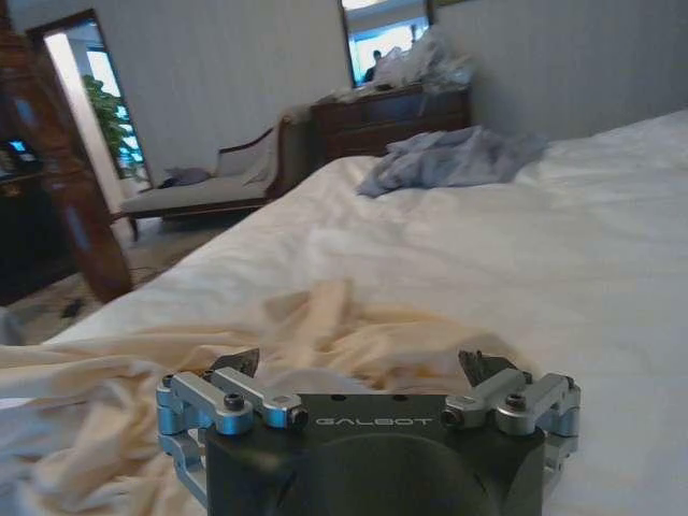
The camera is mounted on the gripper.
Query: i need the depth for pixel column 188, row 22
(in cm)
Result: 373.9 centimeters.
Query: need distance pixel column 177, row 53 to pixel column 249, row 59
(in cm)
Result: That's roughly 74.5 centimeters.
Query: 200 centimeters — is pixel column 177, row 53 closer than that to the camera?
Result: No.
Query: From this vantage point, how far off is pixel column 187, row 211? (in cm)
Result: Roughly 363.7 centimeters from the viewpoint.
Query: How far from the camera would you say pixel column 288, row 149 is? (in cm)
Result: Roughly 323.3 centimeters.
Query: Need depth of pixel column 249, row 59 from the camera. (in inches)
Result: It's about 145.8 inches away.
